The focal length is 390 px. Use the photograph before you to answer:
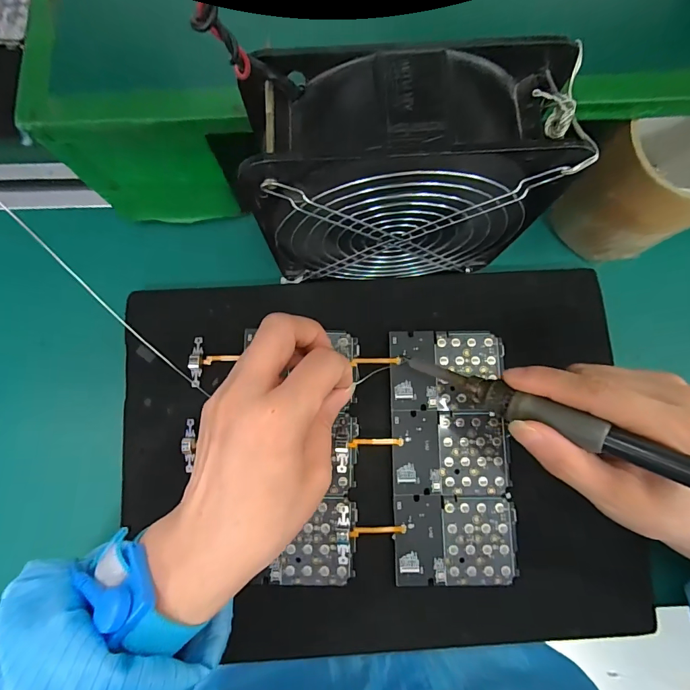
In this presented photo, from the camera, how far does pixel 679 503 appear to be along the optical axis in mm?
184

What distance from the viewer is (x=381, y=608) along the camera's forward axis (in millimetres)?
306

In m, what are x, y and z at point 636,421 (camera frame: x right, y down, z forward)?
(0.133, 0.035, 0.178)

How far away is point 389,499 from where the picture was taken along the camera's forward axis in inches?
10.38

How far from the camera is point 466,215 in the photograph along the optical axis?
0.200 metres

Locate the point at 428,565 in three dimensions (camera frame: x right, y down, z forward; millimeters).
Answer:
(55, 144, 255)

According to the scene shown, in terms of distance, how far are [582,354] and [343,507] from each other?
0.698ft

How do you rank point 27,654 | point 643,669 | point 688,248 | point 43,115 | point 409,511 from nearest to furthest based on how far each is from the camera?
point 27,654
point 43,115
point 409,511
point 688,248
point 643,669

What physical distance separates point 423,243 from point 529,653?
33.3 cm

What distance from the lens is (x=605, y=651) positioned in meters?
0.903

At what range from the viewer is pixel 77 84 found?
0.690ft

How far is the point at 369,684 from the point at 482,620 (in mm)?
100

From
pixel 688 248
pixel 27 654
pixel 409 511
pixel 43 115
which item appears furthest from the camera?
pixel 688 248

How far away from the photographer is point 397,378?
27.6 centimetres

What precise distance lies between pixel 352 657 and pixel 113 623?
196 millimetres

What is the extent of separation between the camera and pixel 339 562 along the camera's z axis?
0.832 feet

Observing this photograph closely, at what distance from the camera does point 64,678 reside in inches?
6.11

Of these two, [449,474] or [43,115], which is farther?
[449,474]

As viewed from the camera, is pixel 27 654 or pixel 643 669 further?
pixel 643 669

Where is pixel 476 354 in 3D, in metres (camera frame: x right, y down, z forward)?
(0.093, 0.007, 0.278)

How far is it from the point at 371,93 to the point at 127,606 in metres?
0.238

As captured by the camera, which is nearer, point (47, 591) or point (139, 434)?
point (47, 591)

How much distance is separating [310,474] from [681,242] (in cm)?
37.8
